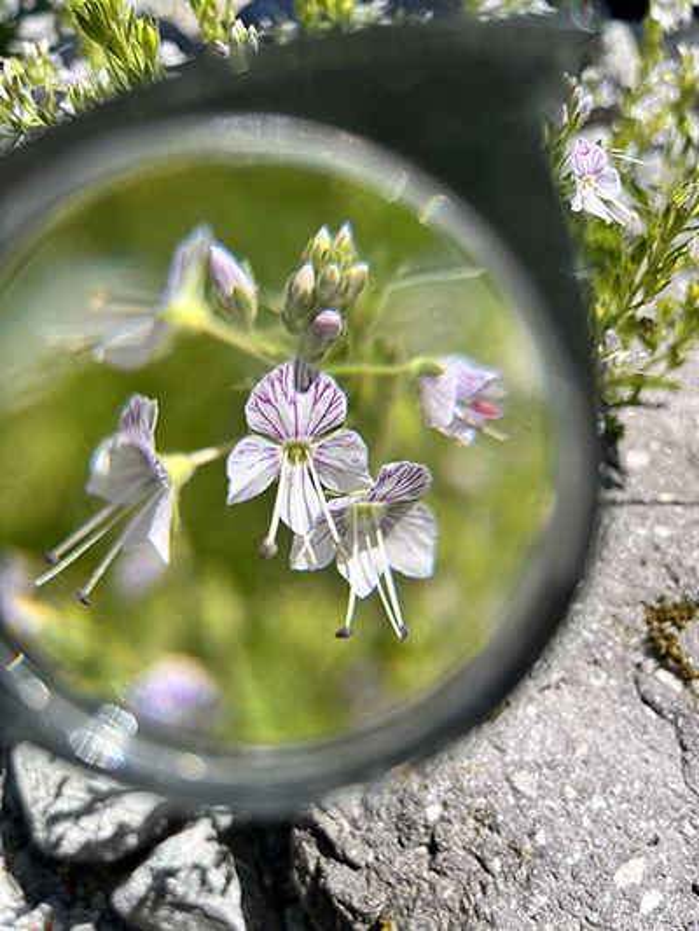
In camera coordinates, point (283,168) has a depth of 3 in.
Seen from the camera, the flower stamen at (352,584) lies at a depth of 4 in.
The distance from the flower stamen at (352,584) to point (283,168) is 1 in.
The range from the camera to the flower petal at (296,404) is 4 in.
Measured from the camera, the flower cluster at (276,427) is 4 in away.
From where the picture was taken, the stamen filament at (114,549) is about 4 in away.
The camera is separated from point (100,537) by 4 in.
